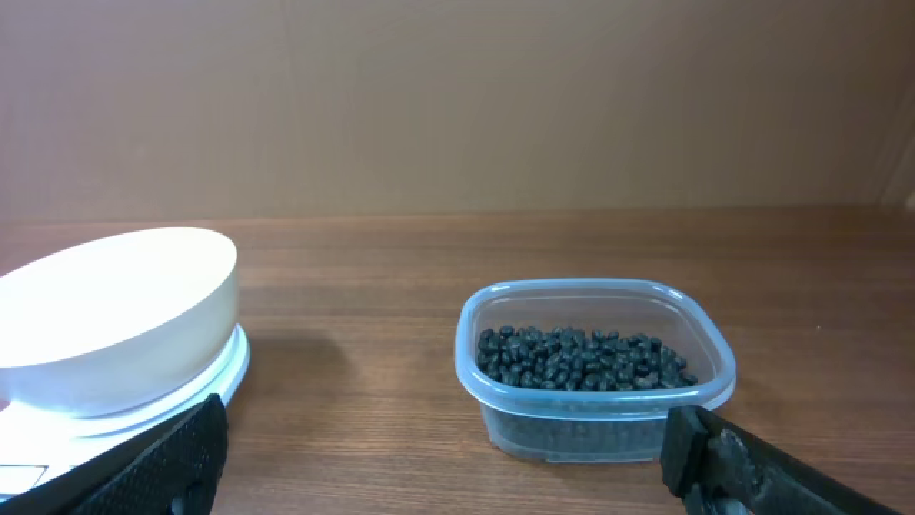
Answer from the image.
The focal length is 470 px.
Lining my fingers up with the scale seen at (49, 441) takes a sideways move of 25.9 cm left.
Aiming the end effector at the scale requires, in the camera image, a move down.
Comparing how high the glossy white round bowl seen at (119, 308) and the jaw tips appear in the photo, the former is higher.
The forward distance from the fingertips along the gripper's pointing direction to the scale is 14.5 cm.
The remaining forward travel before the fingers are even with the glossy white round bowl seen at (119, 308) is 24.8 cm.
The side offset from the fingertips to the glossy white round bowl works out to 27.2 cm left.
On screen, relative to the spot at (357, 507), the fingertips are higher.
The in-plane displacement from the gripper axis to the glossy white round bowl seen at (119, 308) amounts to 27.2 cm left and 12.2 cm down.
